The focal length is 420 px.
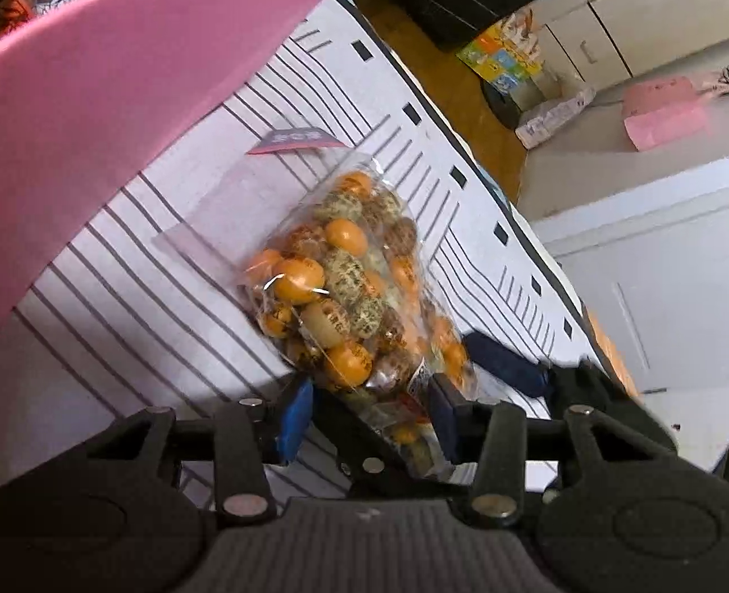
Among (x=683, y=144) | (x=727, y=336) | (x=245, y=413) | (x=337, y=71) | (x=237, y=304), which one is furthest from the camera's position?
(x=727, y=336)

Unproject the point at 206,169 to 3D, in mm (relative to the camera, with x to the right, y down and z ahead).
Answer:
(-63, -50, 157)

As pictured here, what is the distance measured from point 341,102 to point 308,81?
2.3 cm

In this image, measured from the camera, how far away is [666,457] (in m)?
0.06

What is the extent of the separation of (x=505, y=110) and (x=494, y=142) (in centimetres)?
20.7

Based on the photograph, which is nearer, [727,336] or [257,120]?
[257,120]

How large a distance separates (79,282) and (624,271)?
1.34 meters

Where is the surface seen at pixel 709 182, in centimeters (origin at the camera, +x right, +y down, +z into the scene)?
(88.7, -28.5, 79.3)

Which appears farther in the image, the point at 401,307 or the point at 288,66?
the point at 288,66

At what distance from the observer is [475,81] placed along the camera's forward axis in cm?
131.9

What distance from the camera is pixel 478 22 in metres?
1.08

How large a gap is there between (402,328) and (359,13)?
0.781 feet

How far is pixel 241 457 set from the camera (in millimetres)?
78

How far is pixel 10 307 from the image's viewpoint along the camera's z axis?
96 millimetres

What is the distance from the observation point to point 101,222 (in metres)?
0.12

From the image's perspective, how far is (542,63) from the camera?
4.173 ft

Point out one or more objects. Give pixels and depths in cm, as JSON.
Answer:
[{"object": "striped tablecloth", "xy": [146, 296], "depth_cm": 13.2}]

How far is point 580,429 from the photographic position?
0.08m
